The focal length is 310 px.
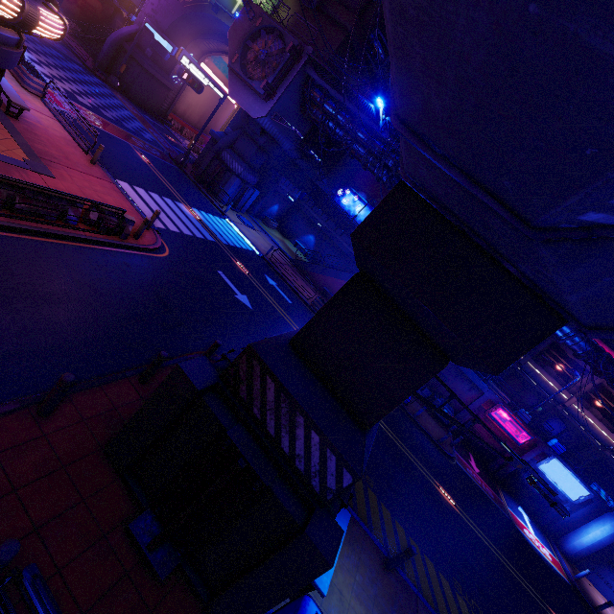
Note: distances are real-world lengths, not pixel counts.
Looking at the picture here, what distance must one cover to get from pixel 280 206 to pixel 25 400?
32.7 metres

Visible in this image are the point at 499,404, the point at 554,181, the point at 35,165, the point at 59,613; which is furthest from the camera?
the point at 499,404

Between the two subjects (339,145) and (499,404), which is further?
(339,145)

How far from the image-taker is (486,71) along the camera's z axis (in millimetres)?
1590

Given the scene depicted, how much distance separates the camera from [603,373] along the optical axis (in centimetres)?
1895

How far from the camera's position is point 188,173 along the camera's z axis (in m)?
27.6

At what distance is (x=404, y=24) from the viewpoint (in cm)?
179

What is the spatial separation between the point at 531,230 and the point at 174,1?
4543 centimetres

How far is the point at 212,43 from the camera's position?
114 feet

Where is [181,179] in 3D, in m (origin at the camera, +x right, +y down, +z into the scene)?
(-10.28, -10.44, 25.20)

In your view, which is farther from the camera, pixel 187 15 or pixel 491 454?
pixel 187 15

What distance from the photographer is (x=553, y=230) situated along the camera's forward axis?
2619 mm

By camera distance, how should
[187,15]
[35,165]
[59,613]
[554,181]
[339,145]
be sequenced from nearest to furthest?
[554,181]
[59,613]
[35,165]
[339,145]
[187,15]

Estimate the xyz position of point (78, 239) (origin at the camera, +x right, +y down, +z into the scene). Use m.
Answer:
(-7.80, -2.30, 10.46)

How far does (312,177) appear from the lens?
1454 inches

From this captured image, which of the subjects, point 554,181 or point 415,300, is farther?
point 415,300

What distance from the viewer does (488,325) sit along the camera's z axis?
427 centimetres

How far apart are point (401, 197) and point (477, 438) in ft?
14.8

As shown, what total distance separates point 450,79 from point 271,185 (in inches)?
1252

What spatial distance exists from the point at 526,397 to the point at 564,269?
34.1 m

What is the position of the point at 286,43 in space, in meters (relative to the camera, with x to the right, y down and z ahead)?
(-1.44, -18.44, 21.50)

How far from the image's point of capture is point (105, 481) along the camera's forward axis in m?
5.76

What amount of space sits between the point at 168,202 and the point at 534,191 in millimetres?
20724
